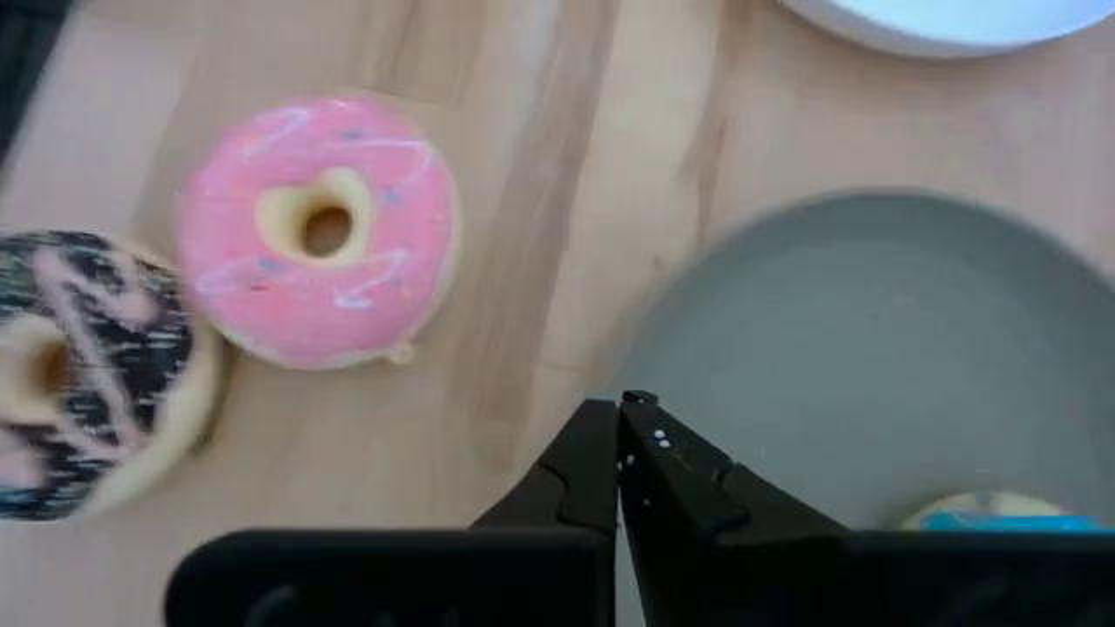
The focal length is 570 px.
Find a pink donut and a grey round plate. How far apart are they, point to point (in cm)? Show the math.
Pink donut: at (326, 155), depth ≈ 16.1 cm
Grey round plate: at (877, 347), depth ≈ 18.5 cm
Gap in the image plane ≈ 18.0 cm
Depth gap = 18.5 − 16.1 = 2.4 cm
Total distance = √(gap in the image plane² + depth gap²) = √(18.0² + 2.4²) = 18.2 cm
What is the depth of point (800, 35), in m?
0.206
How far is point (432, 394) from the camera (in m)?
0.177
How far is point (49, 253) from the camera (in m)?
0.150
